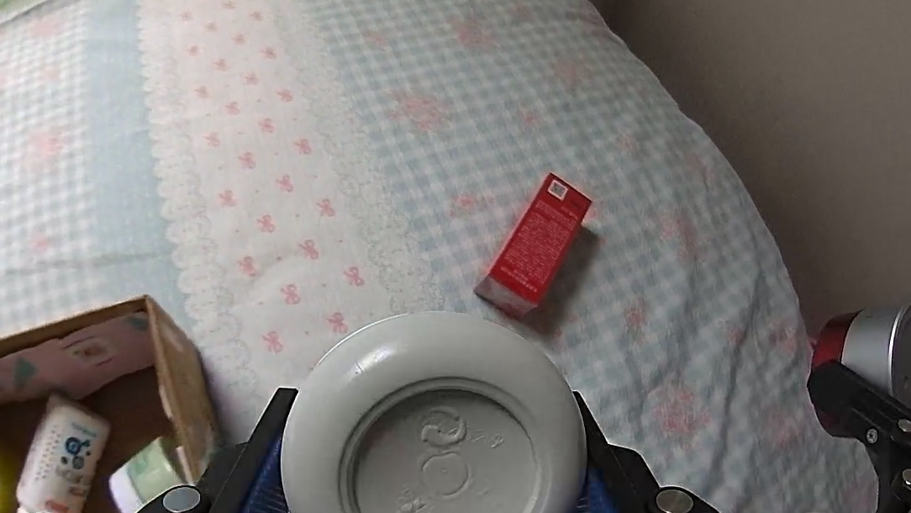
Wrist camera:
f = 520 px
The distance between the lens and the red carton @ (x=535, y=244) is 36 cm.
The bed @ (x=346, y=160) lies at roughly 41 cm from the camera.
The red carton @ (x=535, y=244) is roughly 4 cm across.
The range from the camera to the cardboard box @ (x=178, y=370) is 26 cm.
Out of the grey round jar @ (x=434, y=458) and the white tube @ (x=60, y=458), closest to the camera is the grey round jar.
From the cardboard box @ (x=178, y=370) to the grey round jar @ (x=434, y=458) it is 23 cm.
